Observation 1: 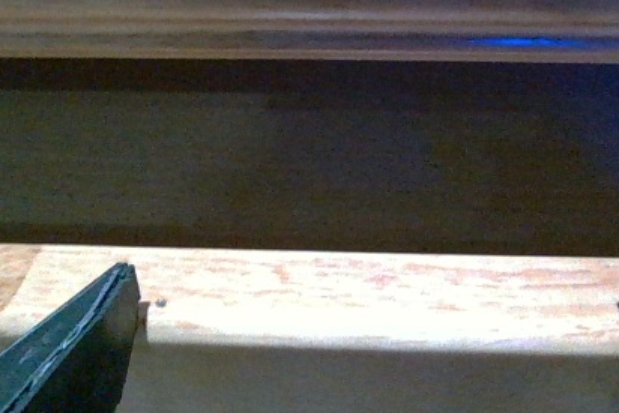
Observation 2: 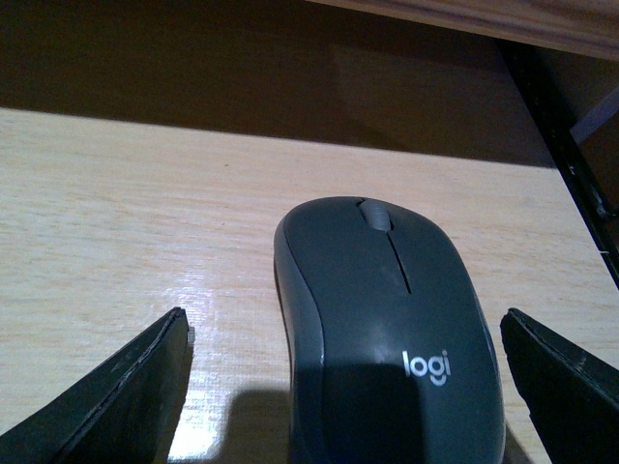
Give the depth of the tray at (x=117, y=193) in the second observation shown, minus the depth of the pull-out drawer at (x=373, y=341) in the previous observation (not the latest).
0.034 m
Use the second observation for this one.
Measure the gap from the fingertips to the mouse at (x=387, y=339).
around 0.016 m
